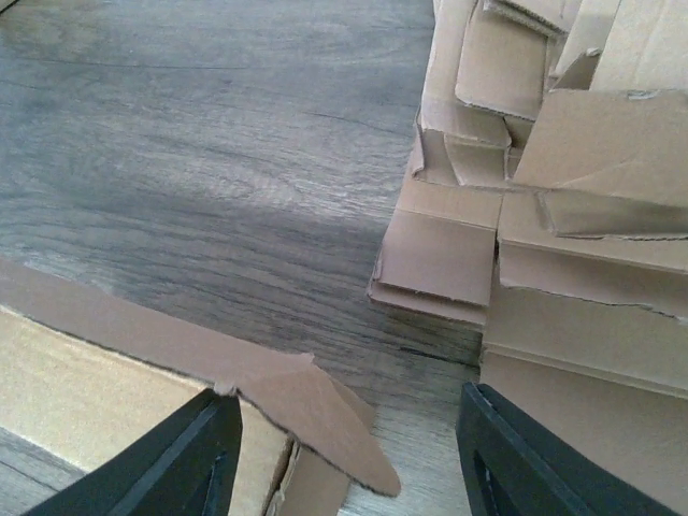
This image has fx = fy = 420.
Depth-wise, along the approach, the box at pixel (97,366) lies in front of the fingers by 0.039 m.
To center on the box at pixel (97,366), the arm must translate left.
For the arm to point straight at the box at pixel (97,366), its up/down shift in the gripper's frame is 0.021 m down.
